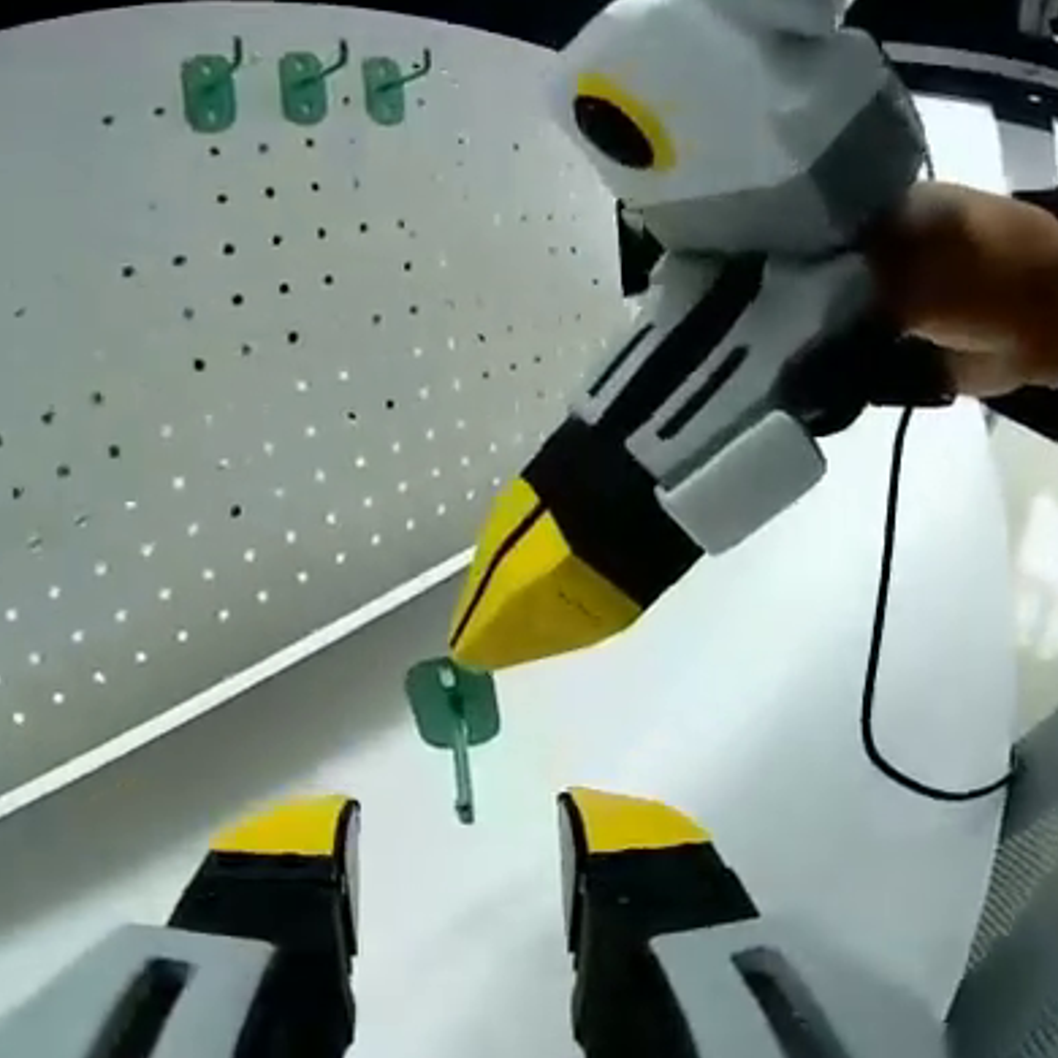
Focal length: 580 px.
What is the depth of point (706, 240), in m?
0.120
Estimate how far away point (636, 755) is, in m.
0.235
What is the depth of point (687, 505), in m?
0.101
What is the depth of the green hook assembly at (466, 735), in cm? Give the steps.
Actual span ~ 2.0 cm
Edges: (431, 746), (499, 726)
Apparent span = sqrt((499 - 431)**2 + (746 - 726)**2) = 71 px
Distance from the camera = focal length * actual span / apparent span = 580 * 2.0 / 71 = 16.3 cm
